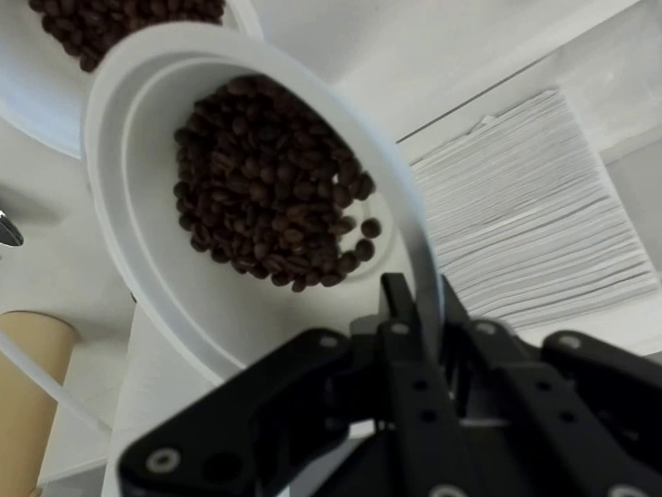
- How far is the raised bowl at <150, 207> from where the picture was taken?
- about 21.9 cm
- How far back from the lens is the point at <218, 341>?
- about 23.0 cm
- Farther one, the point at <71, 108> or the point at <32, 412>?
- the point at <32, 412>
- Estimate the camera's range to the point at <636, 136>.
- about 37.6 cm
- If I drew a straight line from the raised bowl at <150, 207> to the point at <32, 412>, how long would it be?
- about 42.3 cm
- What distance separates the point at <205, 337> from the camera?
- about 23.0 cm
